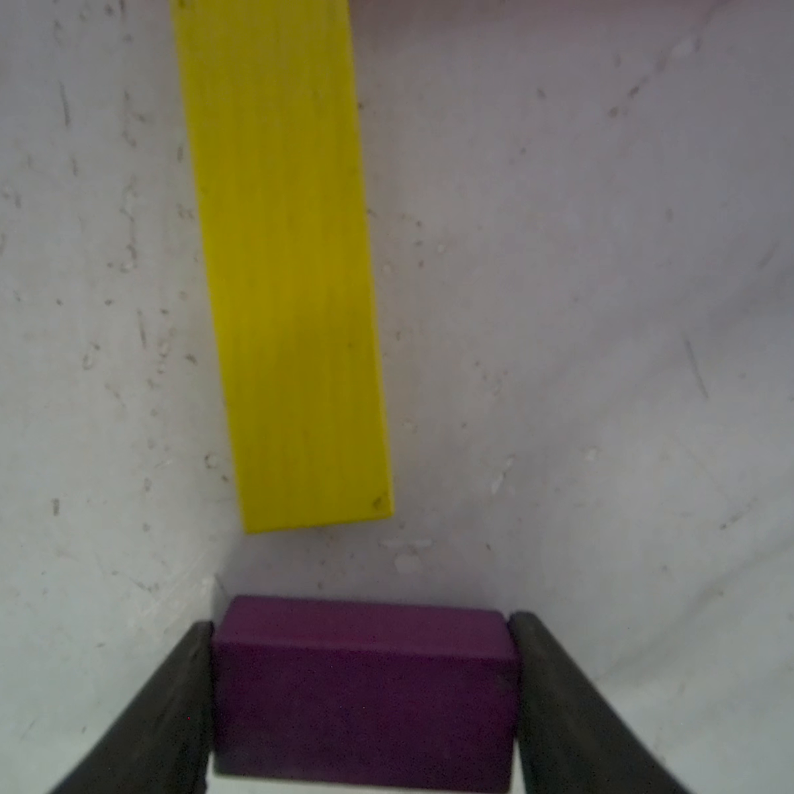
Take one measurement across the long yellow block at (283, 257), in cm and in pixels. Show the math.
Actual span ≈ 2.9 cm
Opposite edges: (207, 267), (368, 248)
Span in pixels = √((368 − 207)² + (267 − 248)²) = 162 px
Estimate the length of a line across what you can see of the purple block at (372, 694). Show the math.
Actual span ≈ 5.7 cm
Opposite edges: (213, 685), (517, 703)
Span in pixels = √((517 − 213)² + (703 − 685)²) = 305 px
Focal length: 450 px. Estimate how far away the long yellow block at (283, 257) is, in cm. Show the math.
Depth = focal length × actual span ÷ span in pixels = 450 × 2.9 ÷ 162 = 8.1 cm
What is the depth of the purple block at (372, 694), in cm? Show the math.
Depth = focal length × actual span ÷ span in pixels = 450 × 5.7 ÷ 305 = 8.4 cm
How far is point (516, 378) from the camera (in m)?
0.096
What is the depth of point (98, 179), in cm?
8.8
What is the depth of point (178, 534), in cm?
9.8
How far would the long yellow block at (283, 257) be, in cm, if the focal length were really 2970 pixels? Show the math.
Depth = focal length × actual span ÷ span in pixels = 2970 × 2.9 ÷ 162 = 53.2 cm
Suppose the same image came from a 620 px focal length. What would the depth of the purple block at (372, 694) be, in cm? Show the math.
Depth = focal length × actual span ÷ span in pixels = 620 × 5.7 ÷ 305 = 11.6 cm
